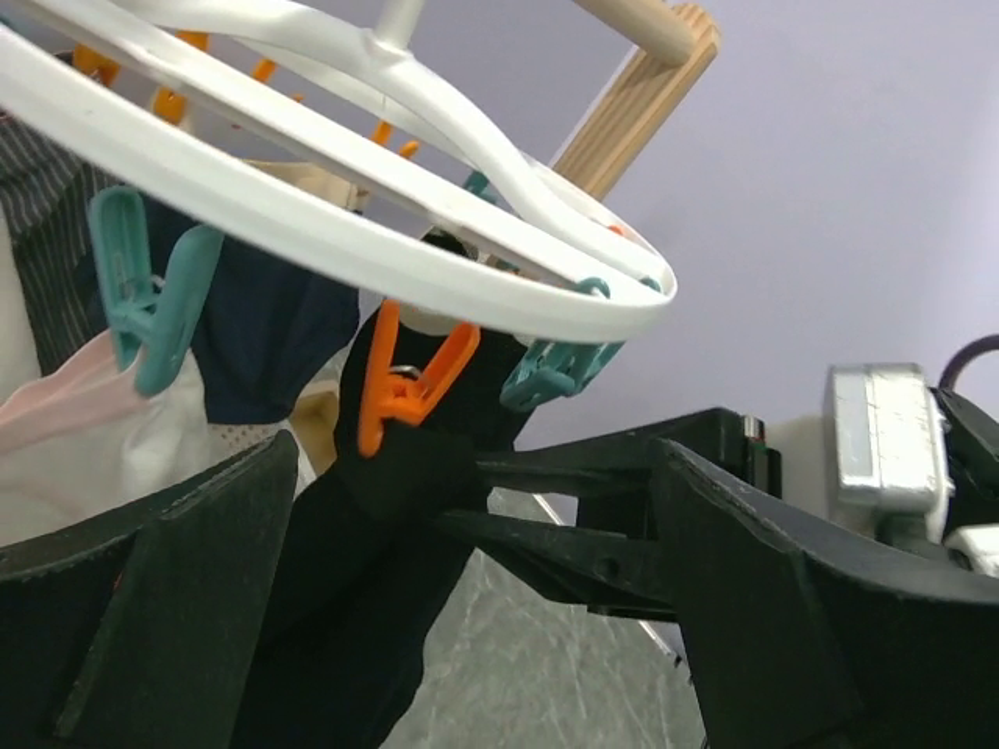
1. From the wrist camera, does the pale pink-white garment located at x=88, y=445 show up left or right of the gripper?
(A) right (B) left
(B)
